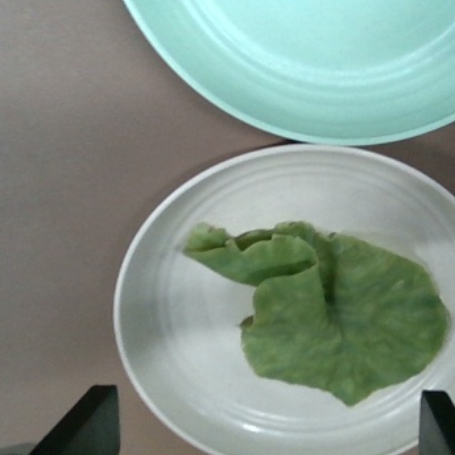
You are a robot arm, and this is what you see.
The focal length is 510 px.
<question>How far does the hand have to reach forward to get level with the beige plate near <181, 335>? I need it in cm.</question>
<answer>approx. 11.7 centimeters</answer>
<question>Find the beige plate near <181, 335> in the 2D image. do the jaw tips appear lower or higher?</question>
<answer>lower</answer>
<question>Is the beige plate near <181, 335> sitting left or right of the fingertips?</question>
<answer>left</answer>
